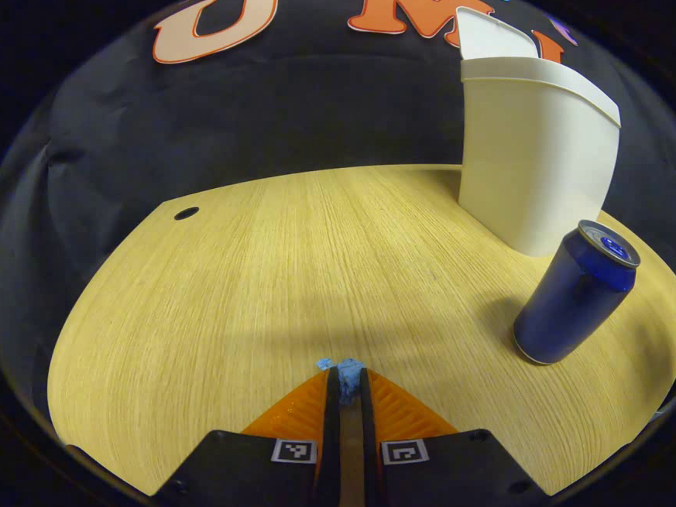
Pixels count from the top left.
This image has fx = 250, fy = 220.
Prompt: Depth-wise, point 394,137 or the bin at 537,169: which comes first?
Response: The bin at 537,169 is closest.

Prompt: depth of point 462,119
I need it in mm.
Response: Approximately 374 millimetres.

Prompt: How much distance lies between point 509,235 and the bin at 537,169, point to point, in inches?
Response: Somewhere around 3.7 inches.

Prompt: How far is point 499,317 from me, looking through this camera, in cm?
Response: 16.2 centimetres from the camera.

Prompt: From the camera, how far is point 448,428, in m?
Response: Its depth is about 0.066 metres.

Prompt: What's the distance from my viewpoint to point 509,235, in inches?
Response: Maybe 9.1 inches.

